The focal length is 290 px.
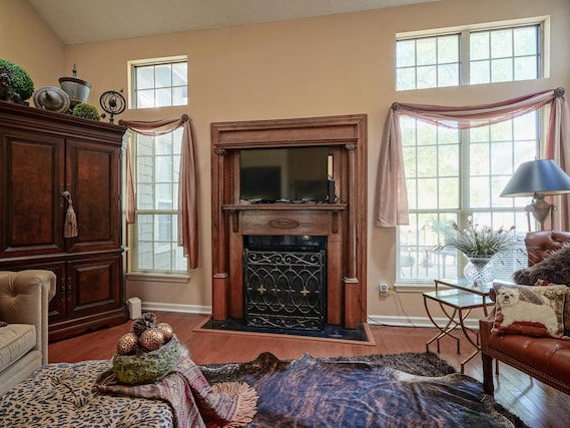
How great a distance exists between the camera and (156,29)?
3523 mm

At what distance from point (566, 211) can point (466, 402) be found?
221 centimetres

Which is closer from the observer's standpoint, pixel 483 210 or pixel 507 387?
pixel 507 387

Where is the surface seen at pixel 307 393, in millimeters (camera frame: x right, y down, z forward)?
(144, 1197, 1935)

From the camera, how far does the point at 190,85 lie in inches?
139

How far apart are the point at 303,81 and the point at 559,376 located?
10.5 feet

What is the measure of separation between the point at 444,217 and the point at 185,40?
146 inches

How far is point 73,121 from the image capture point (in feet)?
9.19

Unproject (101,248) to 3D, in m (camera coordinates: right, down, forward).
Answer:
(-1.98, 0.37, 3.04)

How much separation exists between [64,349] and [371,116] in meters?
3.82

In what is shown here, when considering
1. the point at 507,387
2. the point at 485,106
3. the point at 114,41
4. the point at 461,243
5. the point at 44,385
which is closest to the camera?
the point at 44,385

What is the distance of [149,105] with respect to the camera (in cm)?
372

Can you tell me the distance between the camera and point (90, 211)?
2969 mm

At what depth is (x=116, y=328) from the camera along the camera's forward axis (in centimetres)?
309

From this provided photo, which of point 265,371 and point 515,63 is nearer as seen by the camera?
point 265,371

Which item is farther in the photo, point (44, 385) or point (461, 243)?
point (461, 243)

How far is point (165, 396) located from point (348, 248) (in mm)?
2347

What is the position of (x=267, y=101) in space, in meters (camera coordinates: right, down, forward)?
(-0.21, -1.32, 3.37)

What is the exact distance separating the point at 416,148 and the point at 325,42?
1575 millimetres

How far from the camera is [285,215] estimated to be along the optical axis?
10.4 feet

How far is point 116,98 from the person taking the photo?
3.49m

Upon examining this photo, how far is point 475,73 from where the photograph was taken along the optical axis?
10.6 ft

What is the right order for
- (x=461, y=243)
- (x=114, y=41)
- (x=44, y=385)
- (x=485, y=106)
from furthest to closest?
1. (x=114, y=41)
2. (x=485, y=106)
3. (x=461, y=243)
4. (x=44, y=385)
